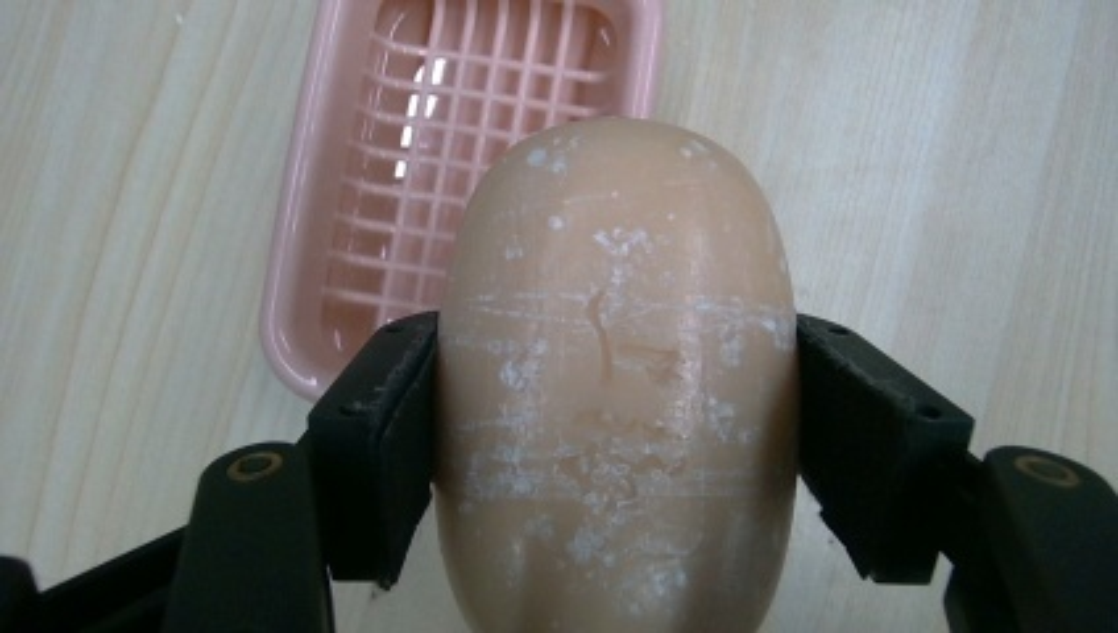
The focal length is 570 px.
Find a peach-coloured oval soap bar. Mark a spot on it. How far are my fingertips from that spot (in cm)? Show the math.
Where the fingertips would meet: pixel (608, 354), depth ~ 11.4 cm
Peach-coloured oval soap bar: pixel (615, 481), depth ~ 7.2 cm
Ahead = object depth - fingertip depth = 7.2 - 11.4 = -4.2 cm
Right of the fingertips ~ -0.3 cm
Down from the fingertips ~ 1.3 cm
Distance = sqrt(ahead**2 + right**2 + down**2) = sqrt((-4.2)**2 + (-0.3)**2 + 1.3**2) = 4.4 cm
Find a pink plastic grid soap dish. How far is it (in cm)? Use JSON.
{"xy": [441, 77], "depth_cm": 15.6}
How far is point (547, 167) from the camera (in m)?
0.082
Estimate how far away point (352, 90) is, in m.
0.147
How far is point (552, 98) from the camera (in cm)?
15.7
